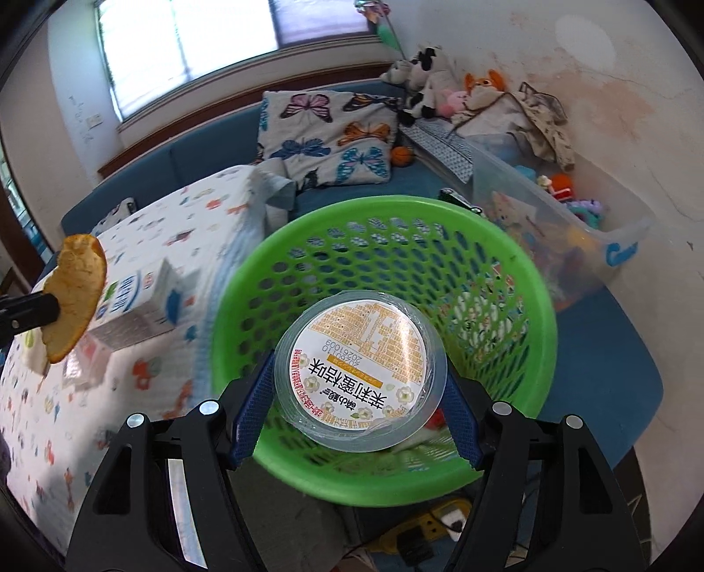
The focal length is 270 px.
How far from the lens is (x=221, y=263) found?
26.3 centimetres

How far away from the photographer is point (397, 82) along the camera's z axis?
3.192ft

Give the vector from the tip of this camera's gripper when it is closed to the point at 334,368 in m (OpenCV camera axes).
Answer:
(-0.009, -0.003, -0.026)

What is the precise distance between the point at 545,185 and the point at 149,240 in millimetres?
855

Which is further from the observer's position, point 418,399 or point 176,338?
point 176,338

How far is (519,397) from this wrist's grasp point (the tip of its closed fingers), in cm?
11.3

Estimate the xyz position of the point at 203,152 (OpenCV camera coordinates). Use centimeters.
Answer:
(-70.7, -61.6, 101.6)

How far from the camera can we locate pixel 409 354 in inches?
4.08

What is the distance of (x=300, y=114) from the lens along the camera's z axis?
0.93m

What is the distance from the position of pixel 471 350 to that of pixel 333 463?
0.22m

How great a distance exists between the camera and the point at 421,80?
869 millimetres

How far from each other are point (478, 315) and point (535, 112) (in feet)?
2.03

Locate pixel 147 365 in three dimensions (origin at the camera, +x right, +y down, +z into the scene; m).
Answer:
(-0.189, 0.075, 0.185)

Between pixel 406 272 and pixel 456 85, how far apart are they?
961 millimetres

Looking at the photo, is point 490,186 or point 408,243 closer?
point 408,243

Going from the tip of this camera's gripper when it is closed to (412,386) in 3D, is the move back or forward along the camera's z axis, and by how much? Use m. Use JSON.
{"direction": "back", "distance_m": 0.033}

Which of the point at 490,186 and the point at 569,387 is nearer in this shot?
the point at 569,387

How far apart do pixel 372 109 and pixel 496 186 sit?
71.1cm

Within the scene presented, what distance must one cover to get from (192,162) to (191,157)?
2.6 centimetres

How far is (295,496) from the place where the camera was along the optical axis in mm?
218

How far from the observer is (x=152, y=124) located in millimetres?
1299

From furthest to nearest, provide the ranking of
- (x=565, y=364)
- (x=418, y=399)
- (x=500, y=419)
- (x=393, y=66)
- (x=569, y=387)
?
(x=393, y=66) → (x=565, y=364) → (x=569, y=387) → (x=418, y=399) → (x=500, y=419)

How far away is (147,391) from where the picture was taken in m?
0.17

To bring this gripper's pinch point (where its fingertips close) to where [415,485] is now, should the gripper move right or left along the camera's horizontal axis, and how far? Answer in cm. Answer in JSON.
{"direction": "right", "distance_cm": 3.2}

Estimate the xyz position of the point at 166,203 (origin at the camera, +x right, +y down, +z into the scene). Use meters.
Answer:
(-0.390, -0.165, 0.444)

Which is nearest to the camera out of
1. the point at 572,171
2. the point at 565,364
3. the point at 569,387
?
the point at 569,387

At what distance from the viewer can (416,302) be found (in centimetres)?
36.2
